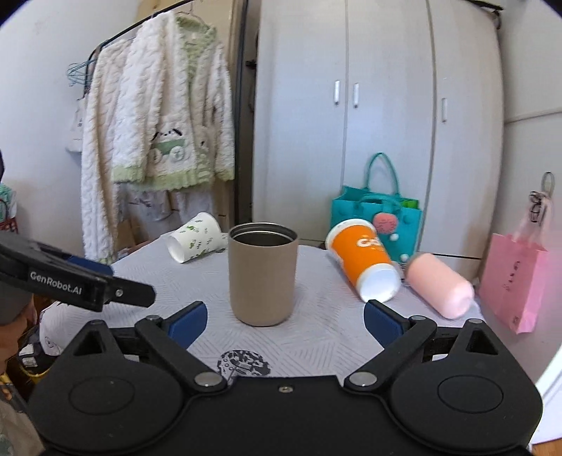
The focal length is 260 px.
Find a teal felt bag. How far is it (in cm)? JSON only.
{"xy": [355, 203], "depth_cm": 78.9}
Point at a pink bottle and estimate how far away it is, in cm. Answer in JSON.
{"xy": [445, 290], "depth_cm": 29.9}
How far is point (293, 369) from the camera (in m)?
0.233
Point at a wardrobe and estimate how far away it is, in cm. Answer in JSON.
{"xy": [355, 79], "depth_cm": 81.9}
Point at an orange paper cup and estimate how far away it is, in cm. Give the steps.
Pixel: (352, 241)
Edges: (345, 274), (384, 248)
Size in pixels = sqrt((384 - 345)**2 + (274 - 248)**2) = 47 px
Physical size ~ 7.0 cm
Depth = focal length * physical size / size in pixels = 260 * 7.0 / 47 = 38.7 cm
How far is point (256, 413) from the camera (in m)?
0.046
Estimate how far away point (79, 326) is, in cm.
23.9
